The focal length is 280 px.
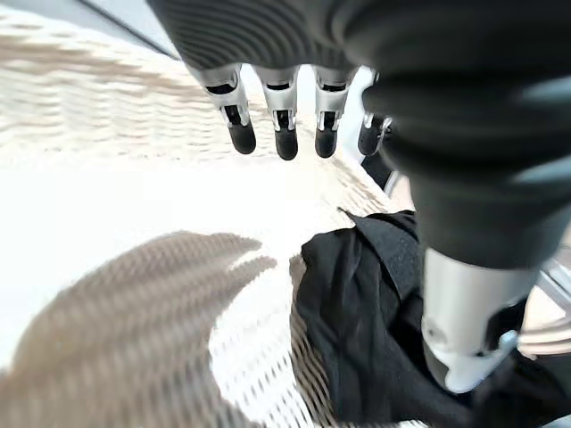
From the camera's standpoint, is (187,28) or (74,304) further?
(74,304)

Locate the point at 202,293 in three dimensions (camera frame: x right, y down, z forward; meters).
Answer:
(-0.052, 0.038, 0.164)

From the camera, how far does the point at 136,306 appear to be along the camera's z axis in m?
0.137

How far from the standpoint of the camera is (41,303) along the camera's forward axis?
0.115 metres

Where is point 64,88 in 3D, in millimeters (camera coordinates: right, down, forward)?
(-115, -71, 141)

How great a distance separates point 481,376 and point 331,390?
10.2 cm

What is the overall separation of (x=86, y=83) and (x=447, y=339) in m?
0.197

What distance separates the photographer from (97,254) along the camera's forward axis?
140mm

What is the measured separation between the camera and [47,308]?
11.5 cm

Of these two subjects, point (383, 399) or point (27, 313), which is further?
point (383, 399)

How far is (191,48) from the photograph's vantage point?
7.9 centimetres

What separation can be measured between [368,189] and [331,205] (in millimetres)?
48

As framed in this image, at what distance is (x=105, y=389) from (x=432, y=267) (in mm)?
129

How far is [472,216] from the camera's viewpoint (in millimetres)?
56

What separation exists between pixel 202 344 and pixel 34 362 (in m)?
0.066

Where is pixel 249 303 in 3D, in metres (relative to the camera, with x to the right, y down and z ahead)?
(-0.028, 0.048, 0.182)

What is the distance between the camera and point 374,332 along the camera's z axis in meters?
0.165

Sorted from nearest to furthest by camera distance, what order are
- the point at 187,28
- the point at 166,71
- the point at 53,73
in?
the point at 187,28, the point at 53,73, the point at 166,71

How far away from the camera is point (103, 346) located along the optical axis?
0.119 metres

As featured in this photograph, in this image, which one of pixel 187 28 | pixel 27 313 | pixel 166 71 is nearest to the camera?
pixel 187 28

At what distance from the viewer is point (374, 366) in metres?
0.161

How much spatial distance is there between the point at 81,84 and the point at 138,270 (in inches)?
3.99

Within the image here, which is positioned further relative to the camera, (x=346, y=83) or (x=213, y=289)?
(x=213, y=289)
